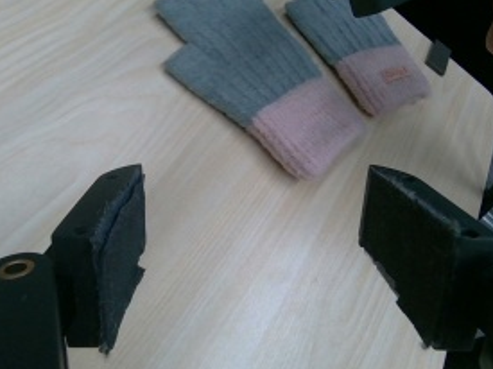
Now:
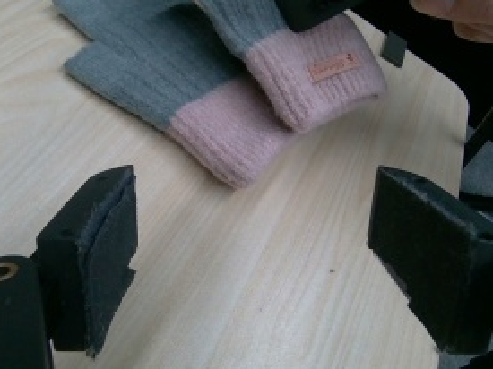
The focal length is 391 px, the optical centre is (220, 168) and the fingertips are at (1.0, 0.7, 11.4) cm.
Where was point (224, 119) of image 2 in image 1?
[296, 122]
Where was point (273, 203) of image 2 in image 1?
[327, 195]
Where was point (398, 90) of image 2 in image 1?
[438, 98]
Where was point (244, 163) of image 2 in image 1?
[312, 161]
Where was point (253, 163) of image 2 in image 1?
[319, 162]
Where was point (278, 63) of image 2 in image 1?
[360, 71]
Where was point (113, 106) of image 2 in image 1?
[204, 102]
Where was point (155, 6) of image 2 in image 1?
[236, 11]
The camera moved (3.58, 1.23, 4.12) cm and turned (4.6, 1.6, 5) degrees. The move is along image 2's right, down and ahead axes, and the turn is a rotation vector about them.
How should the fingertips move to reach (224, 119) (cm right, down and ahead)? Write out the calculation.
Match in image 1: (296, 122)
Lens distortion: small
With the camera's turn undone = (296, 122) rotated by (-4.6, -1.6, -5) degrees = (281, 148)
Parallax in x = 281 − 224 = 57 px
Pixels from centre = 281 − 220 = 61 px
Depth = (focal length × move right − pixels from centre × move ahead) / parallax = (391 × 3.58 − 61 × 4.12) / 57 = (1399.78 − 251.32) / 57 = 1148.46 / 57 = 20.1 cm
Right of the camera = (x − centre x) × depth / focal length = (224 − 220) × 20.1 / 391 = 0.2 cm
Down from the camera = (y − centre y) × depth / focal length = (119 − 168) × 20.1 / 391 = -2.5 cm
Offset = (right, down, depth) − fingertips = (0.2, -2.5, 20.1) − (1.0, 0.7, 11.4) = (-0.8, -3.2, 8.7) cm
Between the fingers? no
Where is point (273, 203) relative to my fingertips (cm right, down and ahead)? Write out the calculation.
Match in image 1: (327, 195)
Lens distortion: small
With the camera's turn undone = (327, 195) rotated by (-4.6, -1.6, -5) degrees = (319, 217)
Parallax in x = 319 − 273 = 46 px
Pixels from centre = 319 − 220 = 99 px
Depth = (focal length × move right − pixels from centre × move ahead) / parallax = (391 × 3.58 − 99 × 4.12) / 46 = (1399.78 − 407.88) / 46 = 991.9 / 46 = 21.6 cm
Right of the camera = (x − centre x) × depth / focal length = (273 − 220) × 21.6 / 391 = 2.9 cm
Down from the camera = (y − centre y) × depth / focal length = (203 − 168) × 21.6 / 391 = 1.9 cm
Offset = (right, down, depth) − fingertips = (2.9, 1.9, 21.6) − (1.0, 0.7, 11.4) = (1.9, 1.2, 10.2) cm
Between the fingers? no
